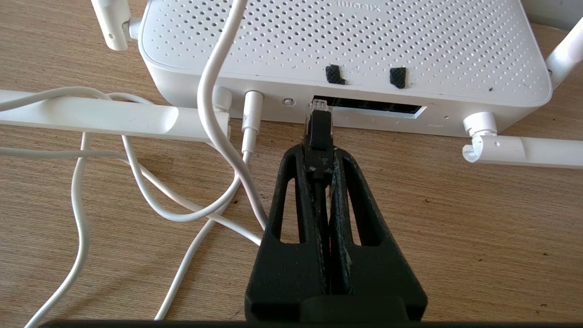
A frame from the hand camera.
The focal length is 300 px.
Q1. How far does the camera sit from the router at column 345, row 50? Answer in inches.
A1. 5.3

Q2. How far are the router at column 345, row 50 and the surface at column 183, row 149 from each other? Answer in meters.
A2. 0.092

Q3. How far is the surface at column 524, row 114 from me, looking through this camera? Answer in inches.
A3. 5.8

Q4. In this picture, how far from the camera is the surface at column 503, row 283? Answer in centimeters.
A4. 13.8

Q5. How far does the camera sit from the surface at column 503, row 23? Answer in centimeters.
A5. 15.1

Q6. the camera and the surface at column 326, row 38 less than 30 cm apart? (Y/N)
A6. Y.

